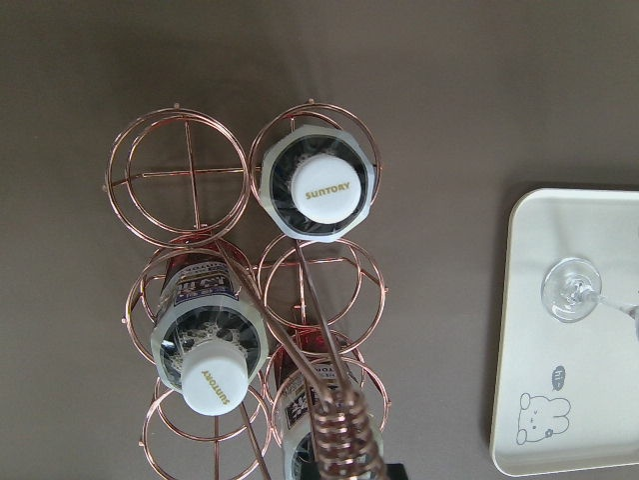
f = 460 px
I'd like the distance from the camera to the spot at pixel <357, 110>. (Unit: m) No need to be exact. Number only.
0.42

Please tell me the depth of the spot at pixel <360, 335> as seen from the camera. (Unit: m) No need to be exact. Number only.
0.45

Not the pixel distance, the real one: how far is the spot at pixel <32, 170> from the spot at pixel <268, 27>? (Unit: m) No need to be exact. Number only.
0.23

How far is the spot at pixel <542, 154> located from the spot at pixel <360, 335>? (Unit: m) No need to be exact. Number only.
0.25

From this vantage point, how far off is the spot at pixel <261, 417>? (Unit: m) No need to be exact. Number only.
0.45

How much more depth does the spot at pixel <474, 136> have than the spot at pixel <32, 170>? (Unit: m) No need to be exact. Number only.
0.07

